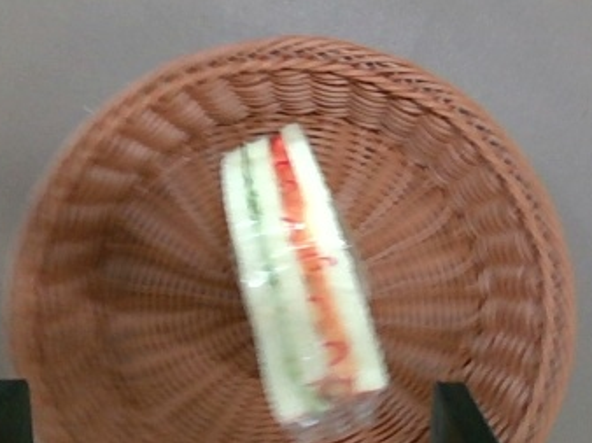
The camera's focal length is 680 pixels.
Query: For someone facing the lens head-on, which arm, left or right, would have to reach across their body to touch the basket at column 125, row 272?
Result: Left.
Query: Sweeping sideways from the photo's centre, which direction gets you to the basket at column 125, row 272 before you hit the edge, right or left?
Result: Left.
